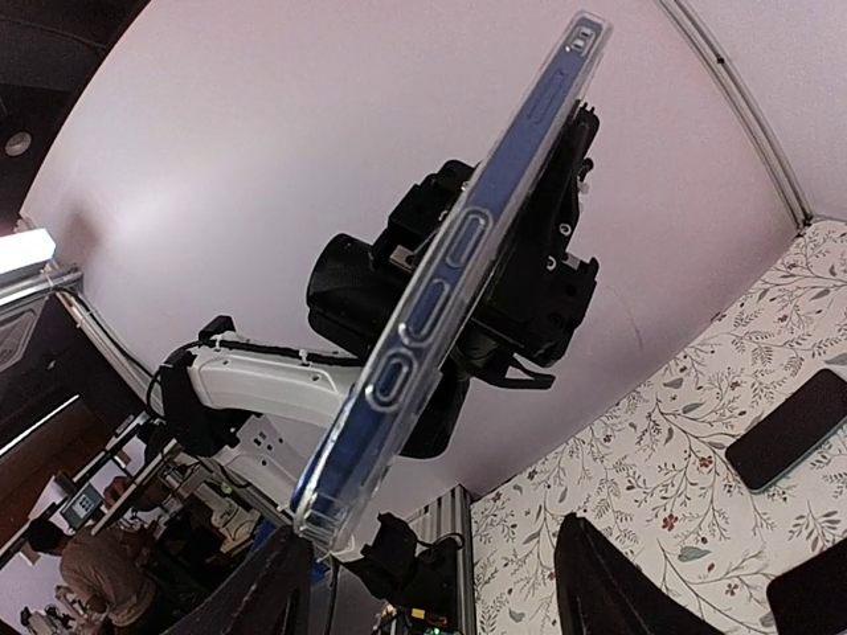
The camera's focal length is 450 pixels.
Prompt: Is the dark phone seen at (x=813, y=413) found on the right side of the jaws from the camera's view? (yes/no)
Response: yes

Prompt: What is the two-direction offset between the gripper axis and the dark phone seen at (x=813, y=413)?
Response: right 14.5 in / down 5.1 in

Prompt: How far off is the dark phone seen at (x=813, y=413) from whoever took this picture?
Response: 12.3 in

